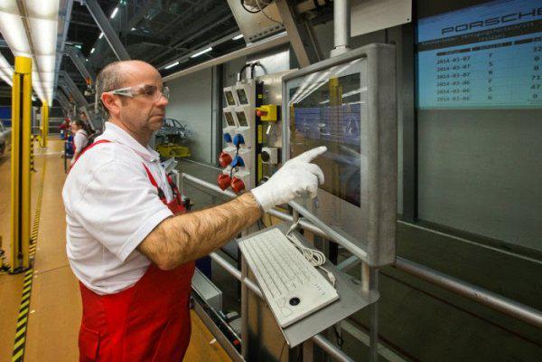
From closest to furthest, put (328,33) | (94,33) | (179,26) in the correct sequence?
(328,33) < (179,26) < (94,33)

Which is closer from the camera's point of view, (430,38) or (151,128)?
(151,128)

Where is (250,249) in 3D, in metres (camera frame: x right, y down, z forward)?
(-0.08, 0.26, 1.17)

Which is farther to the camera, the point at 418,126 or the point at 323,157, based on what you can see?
the point at 418,126

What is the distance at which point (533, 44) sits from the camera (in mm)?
3051

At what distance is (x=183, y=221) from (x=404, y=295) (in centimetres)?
237

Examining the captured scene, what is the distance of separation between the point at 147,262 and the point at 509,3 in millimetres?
4126

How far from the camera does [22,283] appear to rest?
111 inches

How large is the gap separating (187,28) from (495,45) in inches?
241

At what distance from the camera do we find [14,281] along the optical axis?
2.86 meters

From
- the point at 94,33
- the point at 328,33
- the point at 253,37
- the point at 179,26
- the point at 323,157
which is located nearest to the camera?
the point at 323,157

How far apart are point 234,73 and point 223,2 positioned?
9.10 ft

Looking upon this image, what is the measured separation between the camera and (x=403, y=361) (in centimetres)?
191

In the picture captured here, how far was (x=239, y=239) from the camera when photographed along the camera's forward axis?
128cm

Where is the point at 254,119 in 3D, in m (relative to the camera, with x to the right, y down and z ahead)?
(-0.13, -0.48, 2.39)

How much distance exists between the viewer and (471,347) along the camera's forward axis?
2039 millimetres

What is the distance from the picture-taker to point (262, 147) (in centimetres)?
247

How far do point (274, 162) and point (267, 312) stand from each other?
1074mm

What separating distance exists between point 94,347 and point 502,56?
419cm

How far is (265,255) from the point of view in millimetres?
1101

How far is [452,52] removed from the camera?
3.69 meters

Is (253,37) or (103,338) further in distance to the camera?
(253,37)

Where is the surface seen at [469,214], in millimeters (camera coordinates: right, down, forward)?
(2443, 417, 3828)
